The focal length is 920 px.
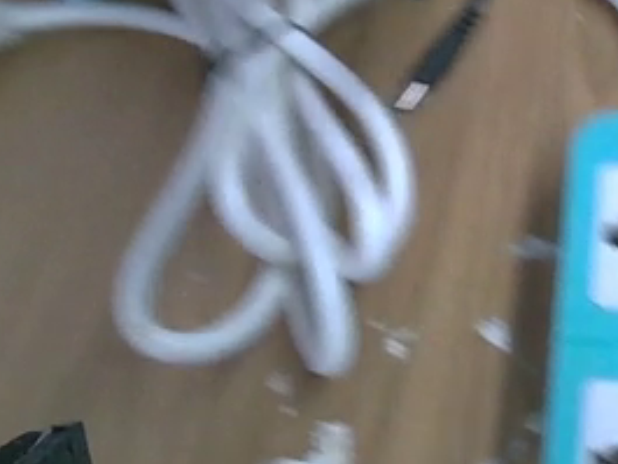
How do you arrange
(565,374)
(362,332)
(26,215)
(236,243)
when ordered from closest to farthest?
(565,374), (362,332), (236,243), (26,215)

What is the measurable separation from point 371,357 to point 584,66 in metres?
0.100

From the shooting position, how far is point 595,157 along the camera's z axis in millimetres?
205

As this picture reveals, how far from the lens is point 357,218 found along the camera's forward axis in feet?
0.705

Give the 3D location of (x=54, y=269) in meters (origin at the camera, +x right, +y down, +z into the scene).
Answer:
(-0.076, 0.011, 0.292)

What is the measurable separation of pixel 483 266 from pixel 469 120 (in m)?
0.044

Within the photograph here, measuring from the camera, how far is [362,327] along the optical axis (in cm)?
24.7

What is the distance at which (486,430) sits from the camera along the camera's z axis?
0.739 feet

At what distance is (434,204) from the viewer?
0.825 ft

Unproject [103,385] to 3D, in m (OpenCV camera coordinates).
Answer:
(-0.056, 0.043, 0.271)

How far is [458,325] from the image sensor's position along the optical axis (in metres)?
0.237

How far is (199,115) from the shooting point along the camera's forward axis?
11.50 inches

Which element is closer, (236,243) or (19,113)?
(236,243)

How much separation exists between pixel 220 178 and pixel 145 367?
0.227 ft

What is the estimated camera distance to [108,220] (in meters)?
0.291

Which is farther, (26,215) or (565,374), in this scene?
(26,215)

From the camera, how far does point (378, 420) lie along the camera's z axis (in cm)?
23.7

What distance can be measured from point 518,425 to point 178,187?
0.105m

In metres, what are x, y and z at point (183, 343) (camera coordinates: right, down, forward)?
(-0.028, 0.026, 0.222)

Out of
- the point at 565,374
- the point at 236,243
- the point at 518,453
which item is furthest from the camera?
the point at 236,243

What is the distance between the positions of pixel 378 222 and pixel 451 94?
0.212ft

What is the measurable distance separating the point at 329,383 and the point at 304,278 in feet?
0.094

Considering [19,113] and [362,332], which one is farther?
[19,113]
